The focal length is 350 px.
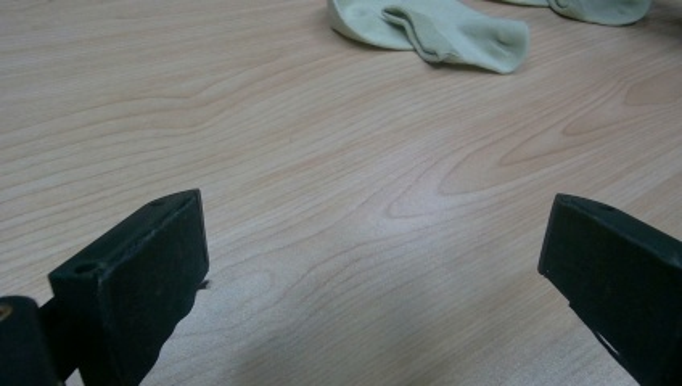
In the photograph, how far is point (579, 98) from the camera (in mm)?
210

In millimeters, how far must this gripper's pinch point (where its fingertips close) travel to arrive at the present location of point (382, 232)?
31

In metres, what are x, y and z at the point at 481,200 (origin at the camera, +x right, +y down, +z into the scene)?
(0.064, 0.003, 0.155)

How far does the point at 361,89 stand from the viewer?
7.99 inches

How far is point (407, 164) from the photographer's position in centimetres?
16.6

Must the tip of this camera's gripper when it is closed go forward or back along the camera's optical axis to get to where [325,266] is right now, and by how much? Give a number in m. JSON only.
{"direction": "forward", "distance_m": 0.018}

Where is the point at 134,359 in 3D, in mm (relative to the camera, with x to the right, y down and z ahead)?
(-37, 30, 62)

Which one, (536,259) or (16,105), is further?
(16,105)

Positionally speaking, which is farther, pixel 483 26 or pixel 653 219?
pixel 483 26

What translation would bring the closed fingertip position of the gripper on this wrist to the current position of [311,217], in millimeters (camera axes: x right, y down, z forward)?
(-22, 4, 31)

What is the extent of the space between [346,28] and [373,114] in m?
0.079

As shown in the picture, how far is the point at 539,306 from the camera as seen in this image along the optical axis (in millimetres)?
125

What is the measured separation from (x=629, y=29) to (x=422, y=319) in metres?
0.308

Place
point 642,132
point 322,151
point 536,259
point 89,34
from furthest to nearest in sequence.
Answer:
point 89,34 → point 642,132 → point 322,151 → point 536,259

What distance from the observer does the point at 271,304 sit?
0.120 meters

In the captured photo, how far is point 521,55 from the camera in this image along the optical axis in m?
0.222

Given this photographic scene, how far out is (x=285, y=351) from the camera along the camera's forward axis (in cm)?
11.1

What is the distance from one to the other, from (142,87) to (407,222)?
6.37 inches

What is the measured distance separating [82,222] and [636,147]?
267 millimetres

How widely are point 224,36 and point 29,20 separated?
132 millimetres

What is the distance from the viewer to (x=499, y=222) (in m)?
0.148

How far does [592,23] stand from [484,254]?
0.258 m

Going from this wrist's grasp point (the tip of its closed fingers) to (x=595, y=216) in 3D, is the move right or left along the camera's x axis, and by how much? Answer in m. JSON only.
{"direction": "right", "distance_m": 0.045}

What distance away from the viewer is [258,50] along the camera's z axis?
223 millimetres

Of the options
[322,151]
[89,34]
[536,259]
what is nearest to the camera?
[536,259]

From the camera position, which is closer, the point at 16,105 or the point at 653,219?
the point at 653,219

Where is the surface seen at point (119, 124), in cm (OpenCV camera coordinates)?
(-10.9, -3.4, 17.2)
